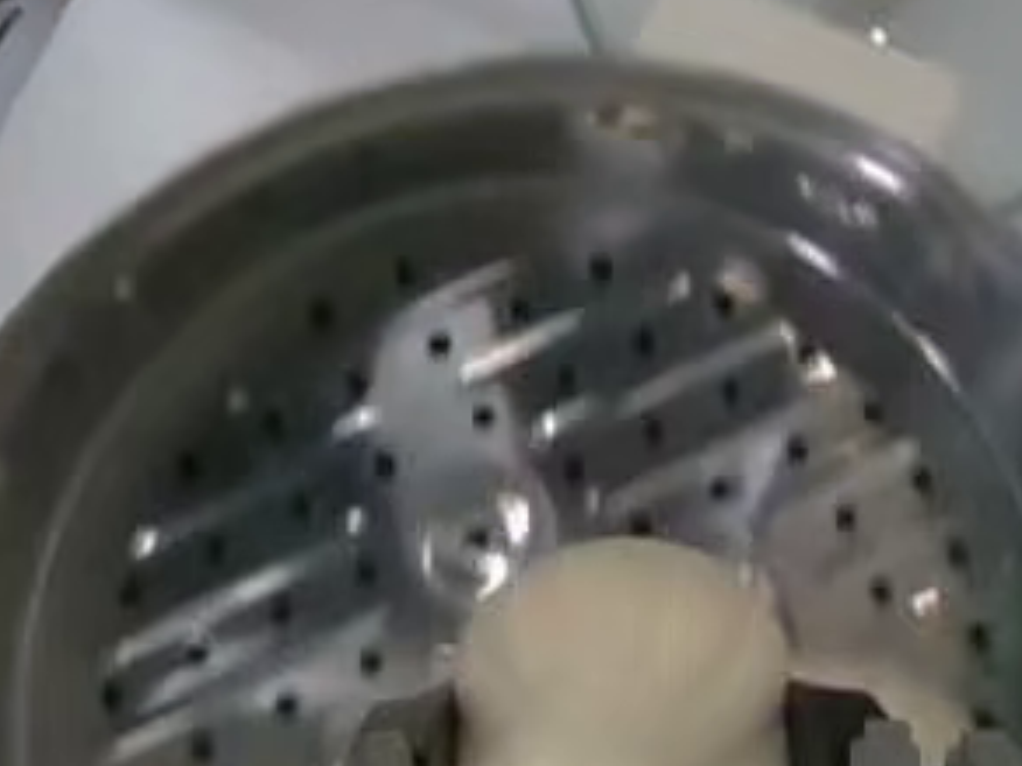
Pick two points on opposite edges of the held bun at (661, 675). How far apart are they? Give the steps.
Physical size ≈ 6.7 cm
Edges: (457, 680), (790, 673)
Apparent size = √((790 − 457)² + (680 − 673)²) = 333 px
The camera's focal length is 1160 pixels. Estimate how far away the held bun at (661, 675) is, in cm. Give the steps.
Depth = focal length × physical size / apparent size = 1160 × 6.7 / 333 = 23.3 cm
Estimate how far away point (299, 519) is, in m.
0.32
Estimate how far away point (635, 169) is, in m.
0.30
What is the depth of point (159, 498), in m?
0.31
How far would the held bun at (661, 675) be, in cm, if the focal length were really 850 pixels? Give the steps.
Depth = focal length × physical size / apparent size = 850 × 6.7 / 333 = 17.1 cm
